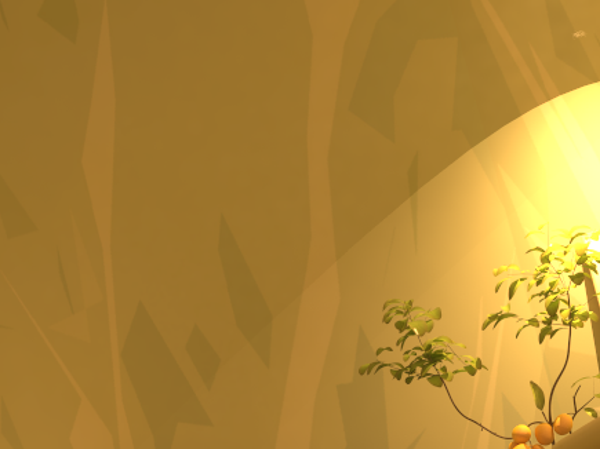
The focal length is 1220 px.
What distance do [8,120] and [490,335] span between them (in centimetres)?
187

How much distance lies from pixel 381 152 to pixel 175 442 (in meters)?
1.22

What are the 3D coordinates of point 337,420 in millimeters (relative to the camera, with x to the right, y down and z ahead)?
(126, 662, 4109)

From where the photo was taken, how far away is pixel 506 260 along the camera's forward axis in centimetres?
399

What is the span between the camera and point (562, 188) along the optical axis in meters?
3.95

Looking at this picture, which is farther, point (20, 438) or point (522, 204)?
point (20, 438)

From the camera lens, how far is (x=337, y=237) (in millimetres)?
4135

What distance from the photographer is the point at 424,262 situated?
4.05 metres

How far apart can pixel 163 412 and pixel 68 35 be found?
1.37 metres

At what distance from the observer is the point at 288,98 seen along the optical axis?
4197 millimetres

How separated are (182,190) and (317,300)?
2.01 feet

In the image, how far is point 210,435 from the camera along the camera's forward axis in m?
4.22

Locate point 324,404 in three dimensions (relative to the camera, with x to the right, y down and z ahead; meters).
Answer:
(0.08, 0.61, 4.12)

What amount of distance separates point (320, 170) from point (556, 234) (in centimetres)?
82

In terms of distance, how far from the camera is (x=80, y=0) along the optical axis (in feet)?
14.4

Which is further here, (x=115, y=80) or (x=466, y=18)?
(x=115, y=80)

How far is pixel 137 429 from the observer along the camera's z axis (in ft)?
14.0

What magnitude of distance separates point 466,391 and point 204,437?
3.02ft

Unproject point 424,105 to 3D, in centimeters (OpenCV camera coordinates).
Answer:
(42, -40, 408)

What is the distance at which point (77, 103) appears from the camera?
14.4 feet
